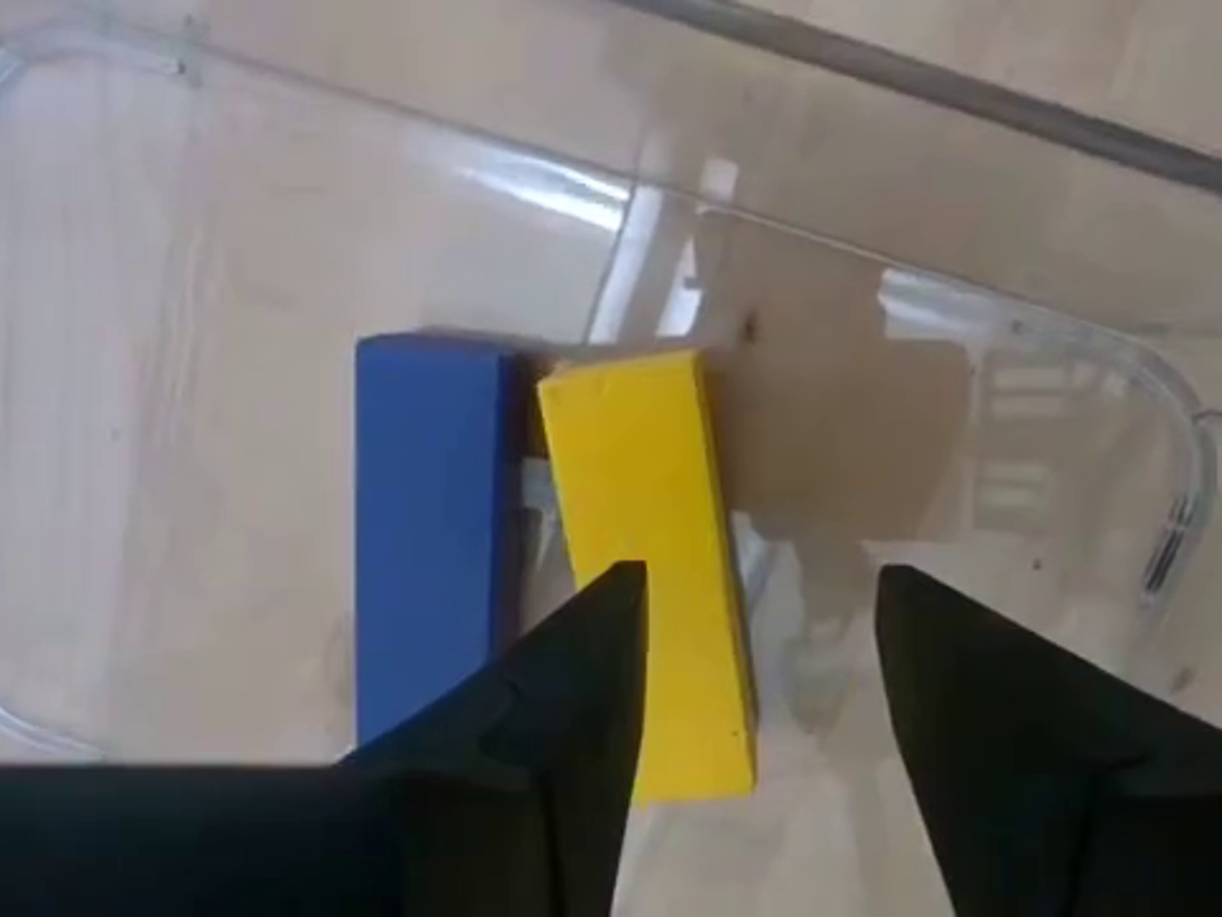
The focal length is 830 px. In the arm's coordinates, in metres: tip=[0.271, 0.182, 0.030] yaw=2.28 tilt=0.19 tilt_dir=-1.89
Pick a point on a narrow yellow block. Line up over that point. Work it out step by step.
Narrow yellow block: at (622, 408)
Going straight down, the gripper lands at: (773, 540)
Offset right in the image ≈ -0.022 m
Offset up in the image ≈ 0.025 m
Image right, in the arm's axes = (cos(yaw), sin(yaw)) = (cos(2.28), sin(2.28)) = (-0.651, 0.759)
Image up, in the arm's axes = (-sin(yaw), cos(yaw)) = (-0.759, -0.651)
Move = offset right * image right + offset up * image up = -0.022 * (-0.651, 0.759) + 0.025 * (-0.759, -0.651) = (-0.005, -0.033) m
New position = tip + move = (0.271, 0.182) + (-0.005, -0.033) = (0.266, 0.149) m
Distance to move = sqrt((-0.005)^2 + (-0.033)^2) = 0.033 m
Already lined up (within 0.02 m)? 0.033 >= 0.02, so no
